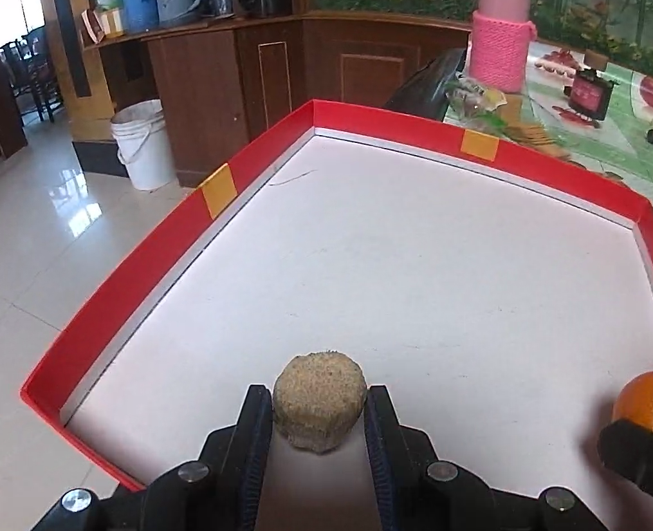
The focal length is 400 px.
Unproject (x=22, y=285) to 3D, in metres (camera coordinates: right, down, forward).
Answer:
(-1.255, 0.058, 1.292)

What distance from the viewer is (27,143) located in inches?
102.13

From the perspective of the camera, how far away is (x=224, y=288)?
0.17 m

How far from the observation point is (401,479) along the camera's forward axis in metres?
0.07

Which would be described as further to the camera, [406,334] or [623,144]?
[623,144]

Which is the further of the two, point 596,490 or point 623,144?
point 623,144

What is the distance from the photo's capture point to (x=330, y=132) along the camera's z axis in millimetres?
280

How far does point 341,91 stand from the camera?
135.7 cm

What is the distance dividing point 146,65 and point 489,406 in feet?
7.01

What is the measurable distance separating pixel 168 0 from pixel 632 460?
1.60 m

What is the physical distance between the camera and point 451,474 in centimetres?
7.3

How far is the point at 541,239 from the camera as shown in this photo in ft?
0.68

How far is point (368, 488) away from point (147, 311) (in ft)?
0.38

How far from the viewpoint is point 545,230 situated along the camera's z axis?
0.21m

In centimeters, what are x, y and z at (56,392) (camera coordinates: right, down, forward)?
(-9.8, 4.4, 11.4)

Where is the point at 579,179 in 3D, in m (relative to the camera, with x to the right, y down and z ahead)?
(0.173, -0.062, 0.228)

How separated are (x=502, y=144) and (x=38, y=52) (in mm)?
4297

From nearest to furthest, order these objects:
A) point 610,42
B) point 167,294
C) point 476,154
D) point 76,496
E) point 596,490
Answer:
point 76,496, point 596,490, point 167,294, point 476,154, point 610,42

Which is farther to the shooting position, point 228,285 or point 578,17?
point 578,17

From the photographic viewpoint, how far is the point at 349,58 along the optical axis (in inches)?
49.66

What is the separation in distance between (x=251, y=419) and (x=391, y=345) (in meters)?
0.07

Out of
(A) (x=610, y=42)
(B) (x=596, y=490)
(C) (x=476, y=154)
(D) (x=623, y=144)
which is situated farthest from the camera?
(A) (x=610, y=42)

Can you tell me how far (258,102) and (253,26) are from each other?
29.6 cm
